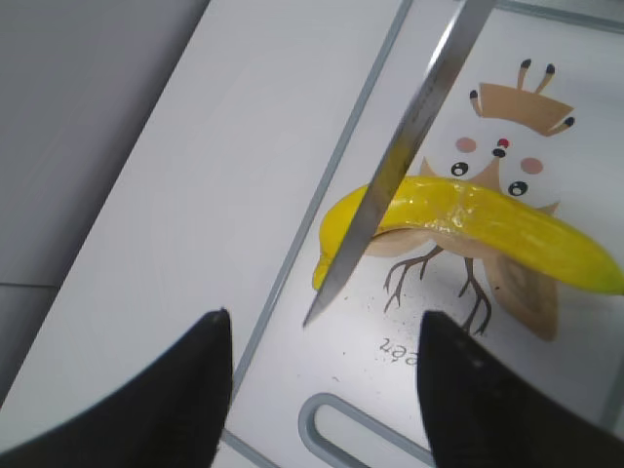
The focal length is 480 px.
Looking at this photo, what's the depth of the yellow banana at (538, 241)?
27.1cm.
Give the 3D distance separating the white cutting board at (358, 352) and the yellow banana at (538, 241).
13.4cm.
